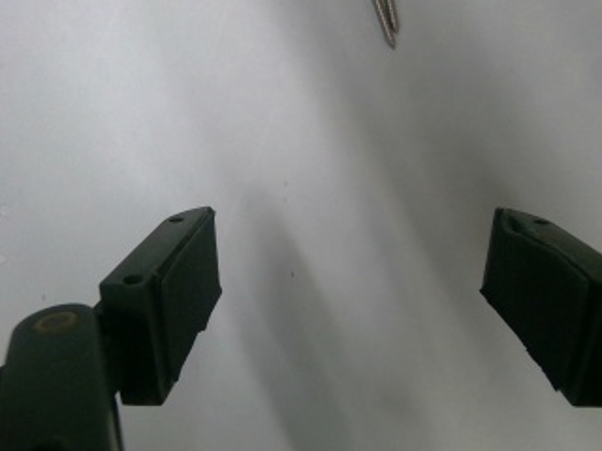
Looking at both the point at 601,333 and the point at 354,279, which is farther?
the point at 354,279

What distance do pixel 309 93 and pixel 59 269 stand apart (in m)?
0.10

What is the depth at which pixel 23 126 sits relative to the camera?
0.13 metres

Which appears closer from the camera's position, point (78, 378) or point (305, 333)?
point (78, 378)

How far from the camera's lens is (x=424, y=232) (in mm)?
134

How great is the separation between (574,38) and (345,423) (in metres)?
0.15

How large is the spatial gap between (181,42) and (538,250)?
0.387 feet

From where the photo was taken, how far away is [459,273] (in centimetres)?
13.5

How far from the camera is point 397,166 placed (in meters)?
0.13

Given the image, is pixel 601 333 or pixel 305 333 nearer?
pixel 601 333

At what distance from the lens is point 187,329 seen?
3.22 inches

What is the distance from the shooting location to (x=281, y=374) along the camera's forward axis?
13.4 centimetres

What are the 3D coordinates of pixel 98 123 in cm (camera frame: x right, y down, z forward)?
(-6.3, -3.2, 13.0)

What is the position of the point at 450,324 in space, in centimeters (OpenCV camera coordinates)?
(5.1, 3.3, 13.5)

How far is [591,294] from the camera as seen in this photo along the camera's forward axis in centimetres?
6.7

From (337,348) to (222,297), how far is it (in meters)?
0.04

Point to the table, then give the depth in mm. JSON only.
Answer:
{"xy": [354, 282], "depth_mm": 134}

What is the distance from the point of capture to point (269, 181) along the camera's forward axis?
132mm
